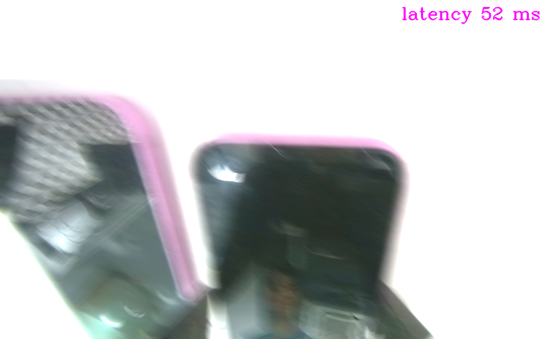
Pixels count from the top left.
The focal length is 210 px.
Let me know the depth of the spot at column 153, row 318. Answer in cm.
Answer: 11.2 cm
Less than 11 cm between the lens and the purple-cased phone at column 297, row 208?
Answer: yep
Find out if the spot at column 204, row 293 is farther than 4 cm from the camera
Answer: yep
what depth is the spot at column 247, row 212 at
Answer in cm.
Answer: 7.7 cm
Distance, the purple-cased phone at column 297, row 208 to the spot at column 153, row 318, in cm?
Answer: 10.0 cm
